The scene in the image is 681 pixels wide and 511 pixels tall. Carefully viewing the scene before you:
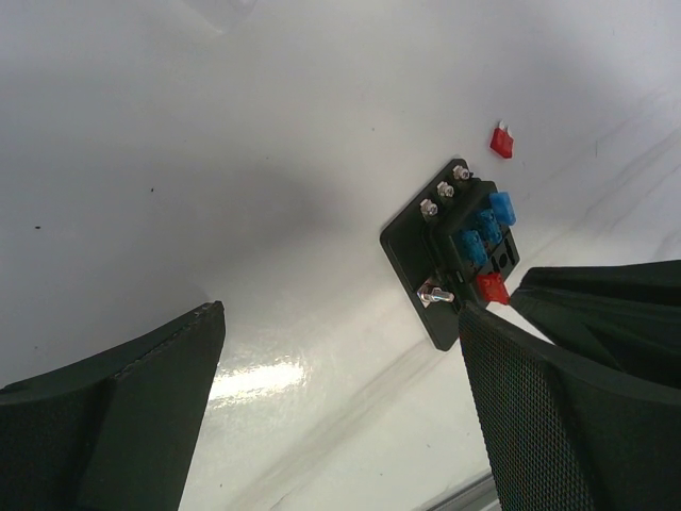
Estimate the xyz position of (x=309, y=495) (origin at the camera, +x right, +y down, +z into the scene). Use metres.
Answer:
(-0.015, 0.111, 0.192)

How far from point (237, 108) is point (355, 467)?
176mm

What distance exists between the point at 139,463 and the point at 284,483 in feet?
0.363

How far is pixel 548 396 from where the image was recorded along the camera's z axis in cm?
8.5

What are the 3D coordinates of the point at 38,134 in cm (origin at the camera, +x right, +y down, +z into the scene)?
(-8.5, -3.4, 11.6)

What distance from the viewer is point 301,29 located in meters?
0.161

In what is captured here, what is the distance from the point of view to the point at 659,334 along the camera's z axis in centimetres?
14.5

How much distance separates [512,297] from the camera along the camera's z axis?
0.650 ft

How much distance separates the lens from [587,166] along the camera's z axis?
0.327 metres

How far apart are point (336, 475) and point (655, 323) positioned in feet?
0.496

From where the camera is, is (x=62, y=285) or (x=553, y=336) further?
(x=553, y=336)

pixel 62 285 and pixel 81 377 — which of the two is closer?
pixel 81 377

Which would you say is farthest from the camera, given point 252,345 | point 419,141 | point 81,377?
point 419,141

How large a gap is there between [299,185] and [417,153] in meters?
0.071

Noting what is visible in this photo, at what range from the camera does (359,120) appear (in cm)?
18.3

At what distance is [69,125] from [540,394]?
0.467 ft

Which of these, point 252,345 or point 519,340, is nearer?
point 519,340

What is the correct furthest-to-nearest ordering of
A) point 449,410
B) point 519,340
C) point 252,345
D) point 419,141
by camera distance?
point 449,410
point 419,141
point 252,345
point 519,340

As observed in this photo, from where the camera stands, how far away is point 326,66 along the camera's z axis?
0.556 feet

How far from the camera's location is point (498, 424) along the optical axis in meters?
0.110

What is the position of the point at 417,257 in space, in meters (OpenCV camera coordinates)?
(0.039, 0.000, 0.210)

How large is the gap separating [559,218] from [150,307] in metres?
0.286

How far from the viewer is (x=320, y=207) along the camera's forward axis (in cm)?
17.6
